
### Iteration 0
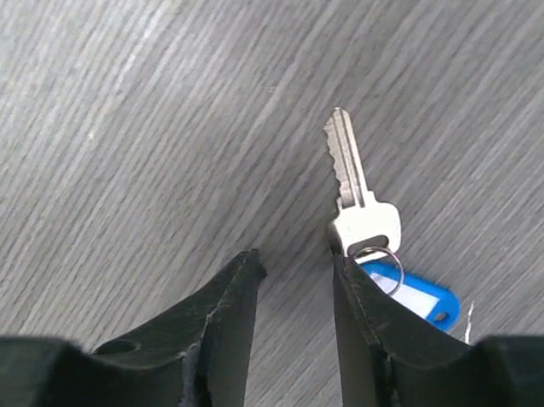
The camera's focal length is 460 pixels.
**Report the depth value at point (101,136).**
Roughly 13.2 cm from the viewpoint.

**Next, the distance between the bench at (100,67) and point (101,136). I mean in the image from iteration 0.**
About 1.9 cm.


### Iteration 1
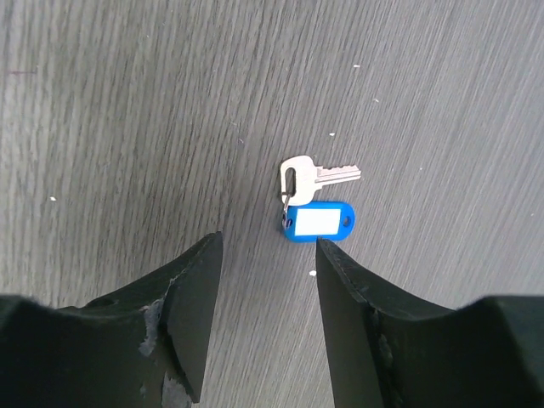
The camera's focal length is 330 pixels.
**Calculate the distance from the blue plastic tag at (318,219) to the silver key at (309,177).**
Estimated: 2.5 cm.

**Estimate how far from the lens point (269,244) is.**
Around 17.3 cm.

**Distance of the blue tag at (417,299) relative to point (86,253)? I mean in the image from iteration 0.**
Looks like 11.1 cm.


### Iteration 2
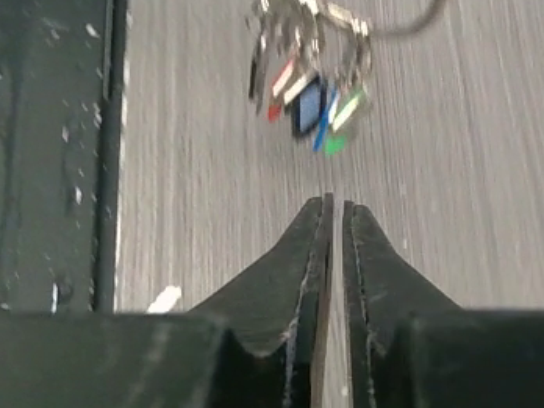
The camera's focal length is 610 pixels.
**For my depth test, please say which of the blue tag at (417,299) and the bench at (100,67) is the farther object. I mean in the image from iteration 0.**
The blue tag is more distant.


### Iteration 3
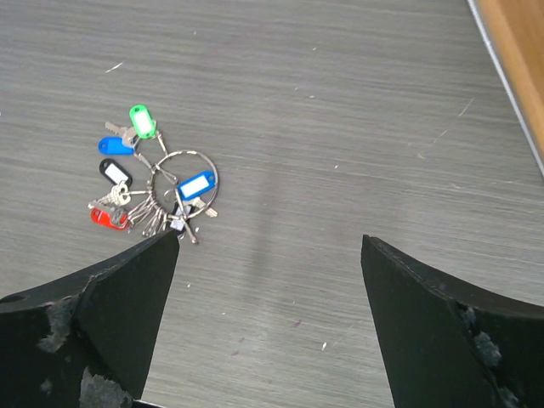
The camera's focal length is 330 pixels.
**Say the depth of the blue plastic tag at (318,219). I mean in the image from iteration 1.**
That's 17.8 cm.

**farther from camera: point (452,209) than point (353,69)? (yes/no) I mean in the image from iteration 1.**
yes

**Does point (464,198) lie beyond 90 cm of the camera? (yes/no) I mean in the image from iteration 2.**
no

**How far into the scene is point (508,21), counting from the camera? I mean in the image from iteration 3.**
It's about 38.6 cm away.

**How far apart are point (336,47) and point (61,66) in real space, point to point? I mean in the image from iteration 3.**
They're about 35.3 cm apart.

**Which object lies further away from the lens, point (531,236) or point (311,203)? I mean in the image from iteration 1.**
Point (531,236) is more distant.

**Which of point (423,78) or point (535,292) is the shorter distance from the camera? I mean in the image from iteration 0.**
Point (423,78), I think.

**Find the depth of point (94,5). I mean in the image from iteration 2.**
Around 39.4 cm.

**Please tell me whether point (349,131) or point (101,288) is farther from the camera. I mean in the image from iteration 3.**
That would be point (349,131).

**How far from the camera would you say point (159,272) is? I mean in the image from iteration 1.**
About 9.8 cm.

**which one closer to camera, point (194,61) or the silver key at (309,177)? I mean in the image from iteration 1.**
Point (194,61).

